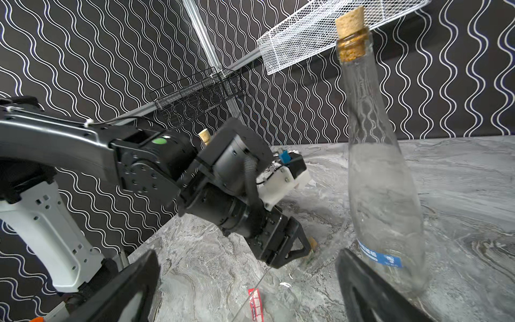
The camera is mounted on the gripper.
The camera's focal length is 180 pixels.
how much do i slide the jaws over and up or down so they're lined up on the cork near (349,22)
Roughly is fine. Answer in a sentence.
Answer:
Move 3 in right and 5 in up to align with the cork near (349,22).
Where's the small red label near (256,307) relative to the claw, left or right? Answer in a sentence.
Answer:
That's right.
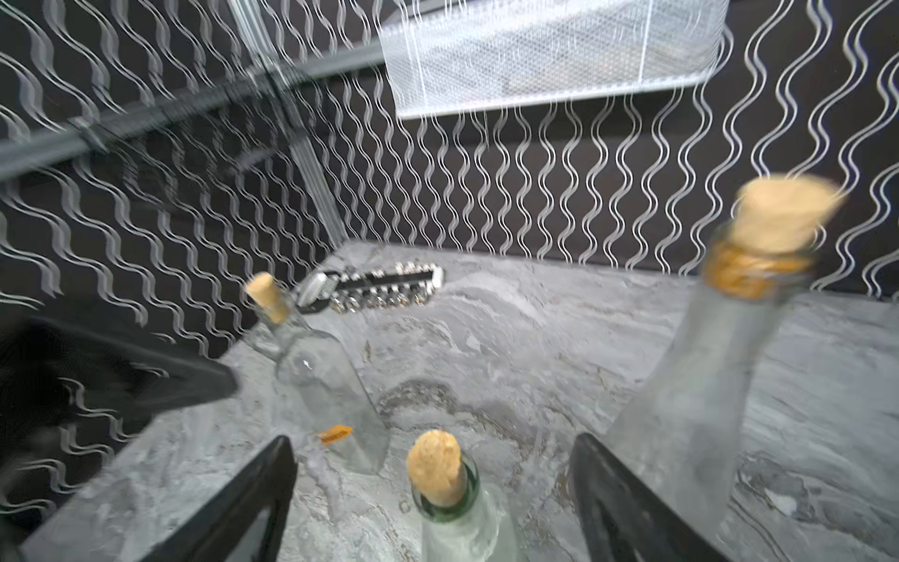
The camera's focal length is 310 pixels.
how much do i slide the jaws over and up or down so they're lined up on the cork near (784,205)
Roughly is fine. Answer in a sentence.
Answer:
Move 4 in right and 2 in up to align with the cork near (784,205).
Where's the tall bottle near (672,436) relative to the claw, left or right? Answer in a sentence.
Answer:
That's right.
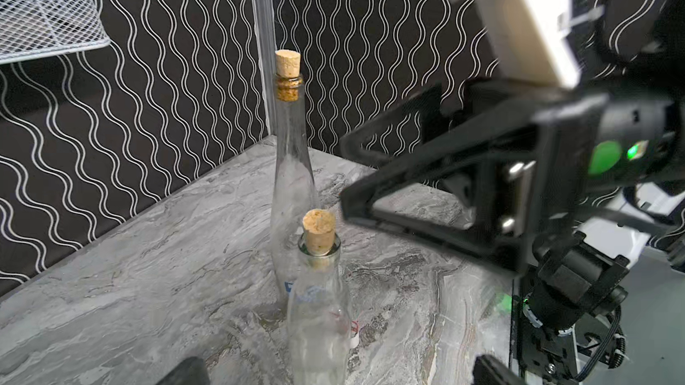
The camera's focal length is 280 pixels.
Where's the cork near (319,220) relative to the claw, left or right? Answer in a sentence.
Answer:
That's left.
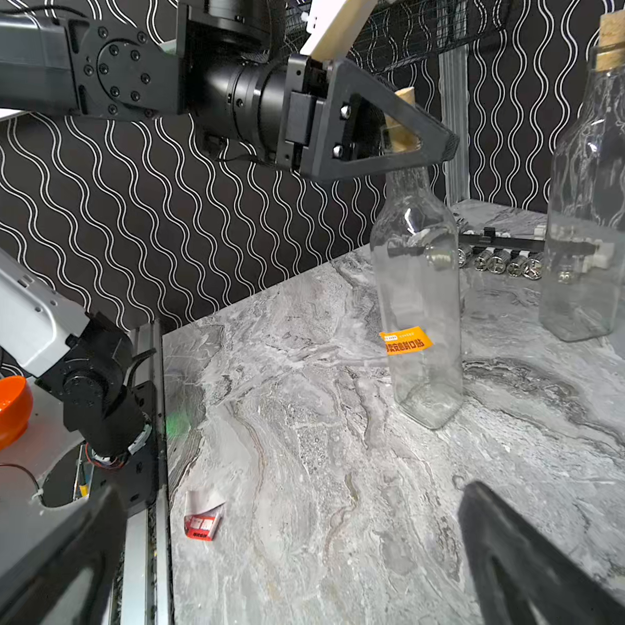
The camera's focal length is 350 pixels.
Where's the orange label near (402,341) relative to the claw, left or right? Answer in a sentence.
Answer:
That's right.
